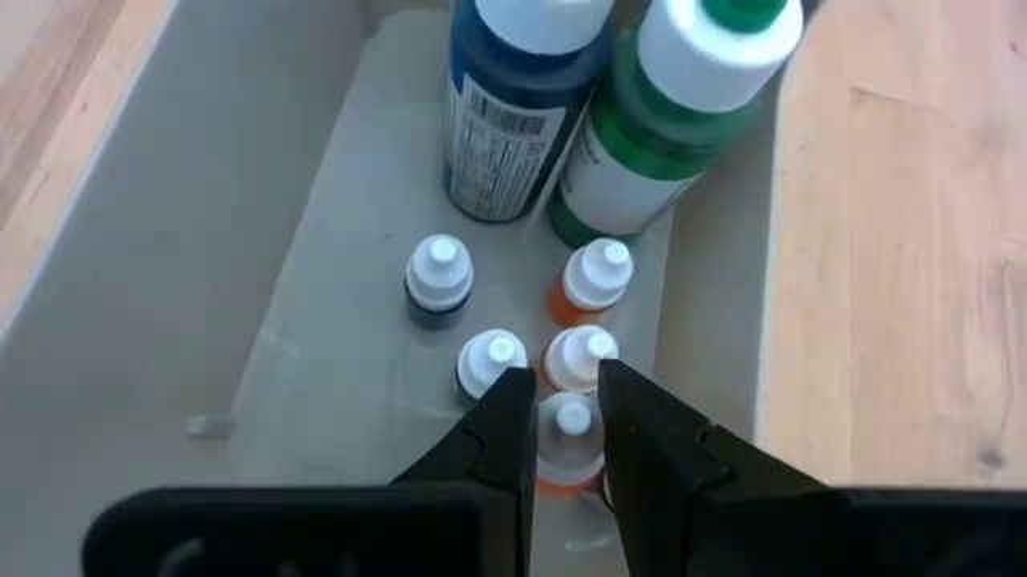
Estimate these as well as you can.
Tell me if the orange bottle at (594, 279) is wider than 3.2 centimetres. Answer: No
